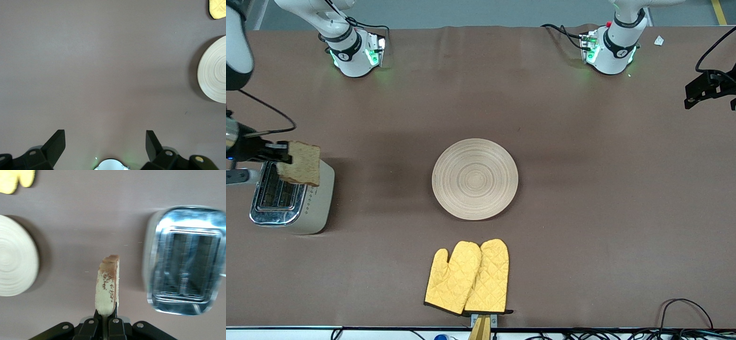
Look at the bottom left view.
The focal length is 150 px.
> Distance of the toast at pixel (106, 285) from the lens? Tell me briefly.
The estimated depth of the toast at pixel (106, 285) from the camera is 144 mm.
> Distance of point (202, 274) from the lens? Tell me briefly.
The estimated depth of point (202, 274) from the camera is 340 mm.
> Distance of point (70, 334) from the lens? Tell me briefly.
The estimated depth of point (70, 334) from the camera is 107 mm.
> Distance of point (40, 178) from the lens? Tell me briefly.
The estimated depth of point (40, 178) from the camera is 485 mm.
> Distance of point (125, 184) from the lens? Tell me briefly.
The estimated depth of point (125, 184) from the camera is 457 mm.
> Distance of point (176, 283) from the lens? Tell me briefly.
The estimated depth of point (176, 283) from the camera is 356 mm.
